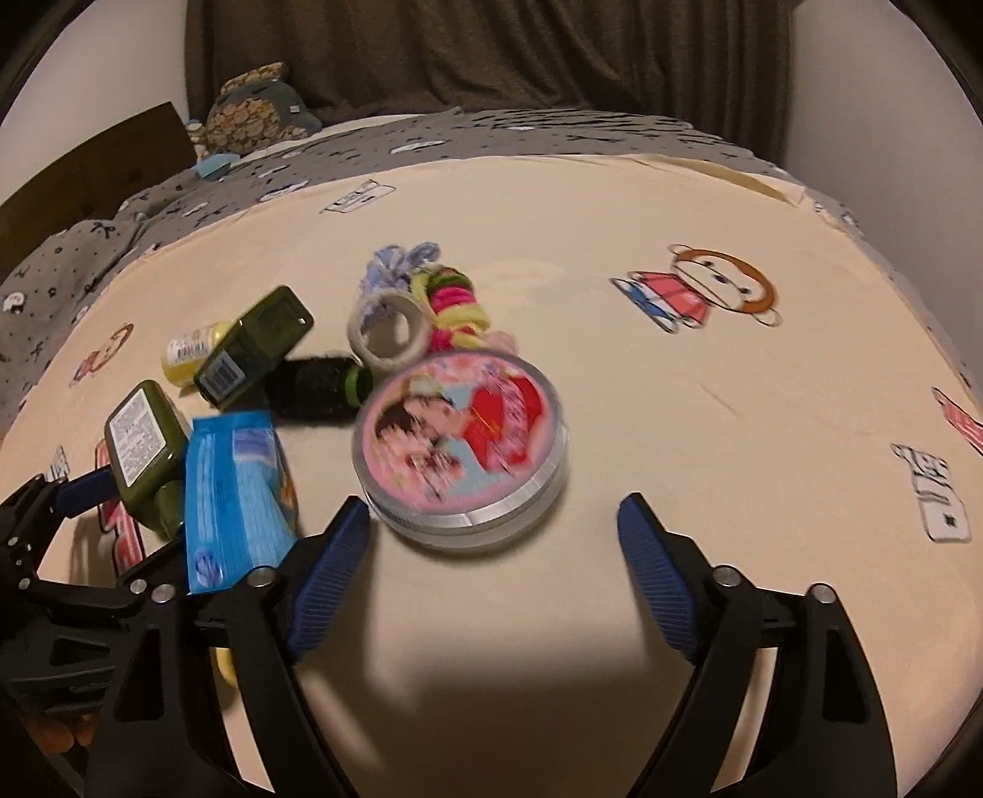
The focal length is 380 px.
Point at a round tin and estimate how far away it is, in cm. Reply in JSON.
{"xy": [461, 442], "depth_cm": 10.8}
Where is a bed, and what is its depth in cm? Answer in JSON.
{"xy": [615, 399], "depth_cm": 14.8}
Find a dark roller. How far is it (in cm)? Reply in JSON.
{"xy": [320, 387], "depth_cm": 14.3}
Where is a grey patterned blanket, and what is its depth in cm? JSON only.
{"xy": [430, 142], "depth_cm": 51.2}
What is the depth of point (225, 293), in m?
0.257
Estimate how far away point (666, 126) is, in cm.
66.1
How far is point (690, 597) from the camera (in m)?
0.066
